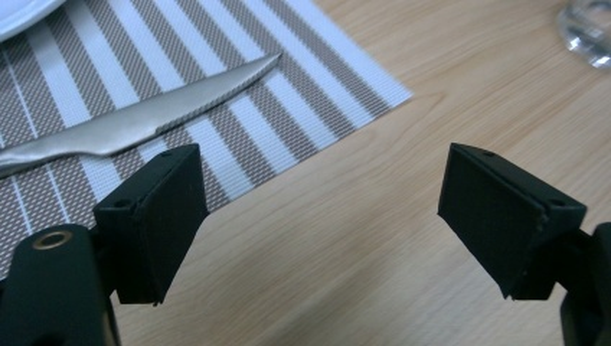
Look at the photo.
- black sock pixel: not visible
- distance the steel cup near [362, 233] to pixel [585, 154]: not in view
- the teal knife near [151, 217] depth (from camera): not in frame
